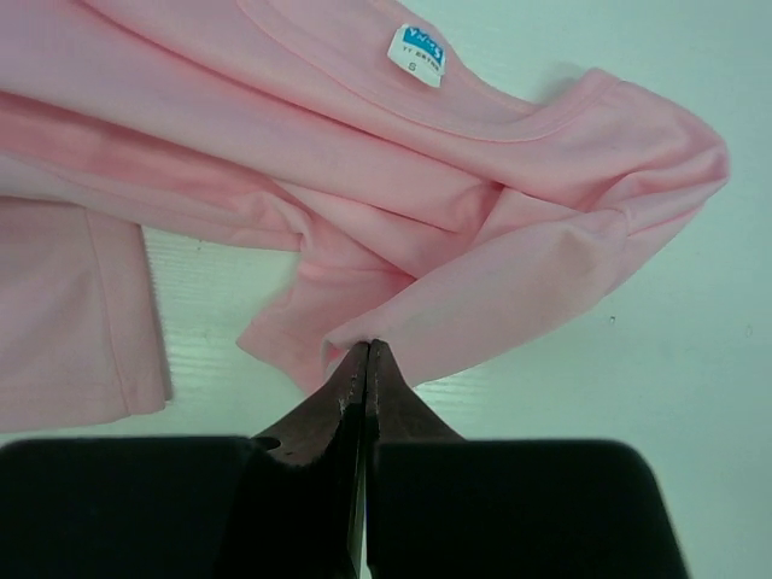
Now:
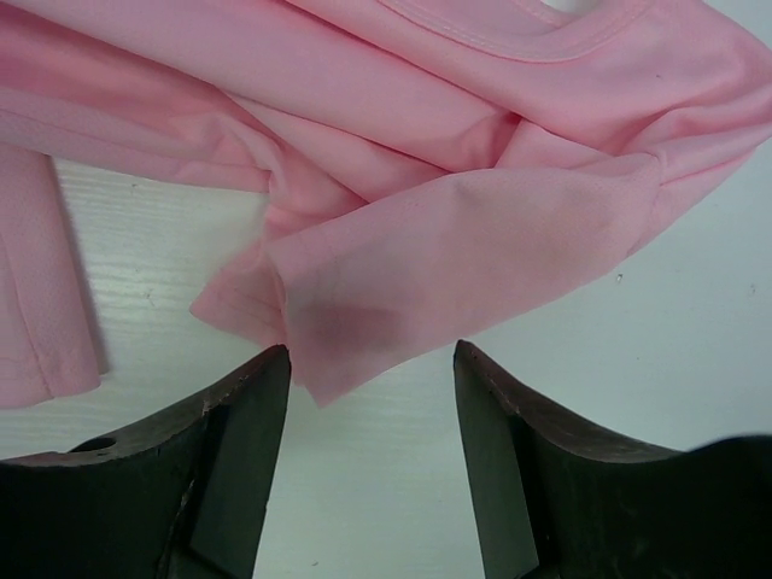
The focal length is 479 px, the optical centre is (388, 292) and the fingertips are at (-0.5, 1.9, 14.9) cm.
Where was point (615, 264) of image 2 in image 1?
[596, 302]
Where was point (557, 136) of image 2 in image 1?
[536, 199]
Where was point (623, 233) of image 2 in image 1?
[600, 276]
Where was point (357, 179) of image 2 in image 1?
[371, 238]
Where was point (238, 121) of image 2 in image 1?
[277, 197]
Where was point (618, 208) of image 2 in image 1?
[594, 255]
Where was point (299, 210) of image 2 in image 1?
[324, 264]
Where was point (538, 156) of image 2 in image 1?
[521, 214]
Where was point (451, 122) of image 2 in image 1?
[445, 191]
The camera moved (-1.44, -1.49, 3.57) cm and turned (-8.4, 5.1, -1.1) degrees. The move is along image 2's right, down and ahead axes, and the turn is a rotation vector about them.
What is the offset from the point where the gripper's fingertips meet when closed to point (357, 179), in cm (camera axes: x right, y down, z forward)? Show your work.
Match in image 1: (371, 238)
Lens distortion: small
Without the rotation = (371, 238) rotated by (8.4, -5.1, 1.1) degrees = (329, 164)
Parallax in x = 329 - 357 = -28 px
Pixels from centre = 329 - 388 = -59 px
Depth = (focal length * move right - pixels from centre * move ahead) / parallax = (479 * (-1.44) - (-59) * 3.57) / (-28) = (-689.76 - (-210.63)) / (-28) = -479.13 / (-28) = 17.1 cm
Right of the camera = (x - centre x) * depth / focal length = (357 - 388) * 17.1 / 479 = -1.1 cm
Down from the camera = (y - centre y) * depth / focal length = (179 - 292) * 17.1 / 479 = -4.0 cm
From the fingertips = (right, down, depth) - fingertips = (-1.1, -4.0, 17.1) - (-0.5, 1.9, 14.9) = (-0.6, -5.9, 2.2) cm
Between the fingers? no
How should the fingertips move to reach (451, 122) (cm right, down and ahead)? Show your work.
Match in image 1: (445, 191)
Lens distortion: small
Without the rotation = (445, 191) rotated by (8.4, -5.1, 1.1) degrees = (406, 116)
Parallax in x = 406 - 451 = -45 px
Pixels from centre = 406 - 388 = 18 px
Depth = (focal length * move right - pixels from centre * move ahead) / parallax = (479 * (-1.44) - 18 * 3.57) / (-45) = (-689.76 - 64.26) / (-45) = -754.02 / (-45) = 16.8 cm
Right of the camera = (x - centre x) * depth / focal length = (451 - 388) * 16.8 / 479 = 2.2 cm
Down from the camera = (y - centre y) * depth / focal length = (122 - 292) * 16.8 / 479 = -6.0 cm
From the fingertips = (right, down, depth) - fingertips = (2.2, -6.0, 16.8) - (-0.5, 1.9, 14.9) = (2.7, -7.9, 1.9) cm
Between the fingers? no
